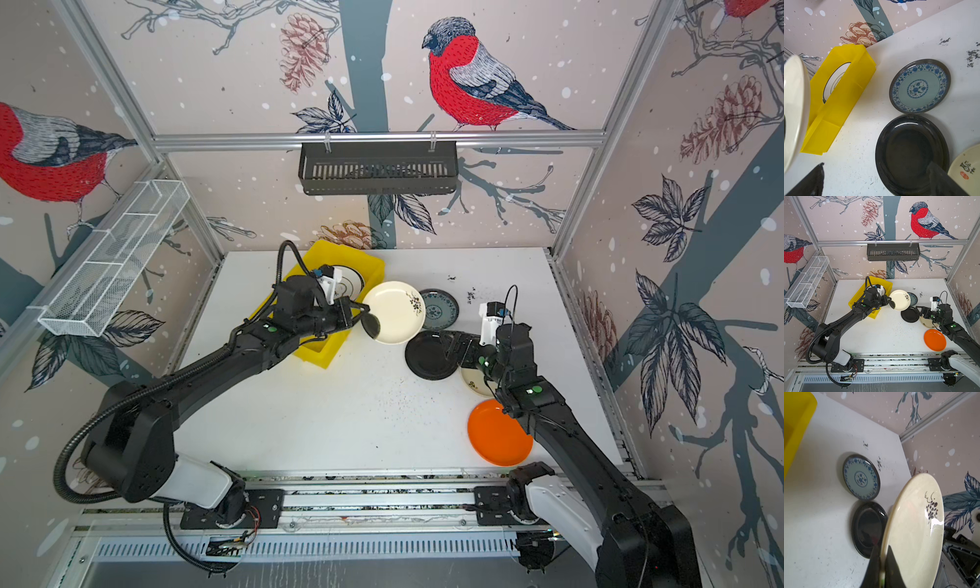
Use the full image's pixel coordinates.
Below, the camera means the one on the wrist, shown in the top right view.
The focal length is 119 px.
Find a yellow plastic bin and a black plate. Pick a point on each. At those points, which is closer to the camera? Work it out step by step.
Yellow plastic bin: pixel (840, 100), depth ~ 37.7 cm
Black plate: pixel (907, 155), depth ~ 25.0 cm
Compare the depths: 25.0 < 37.7
Closer to the camera: black plate
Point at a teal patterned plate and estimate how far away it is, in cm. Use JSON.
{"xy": [919, 86], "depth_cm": 31.1}
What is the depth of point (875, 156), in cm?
29.8
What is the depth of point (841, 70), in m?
0.527
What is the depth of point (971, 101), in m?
0.233
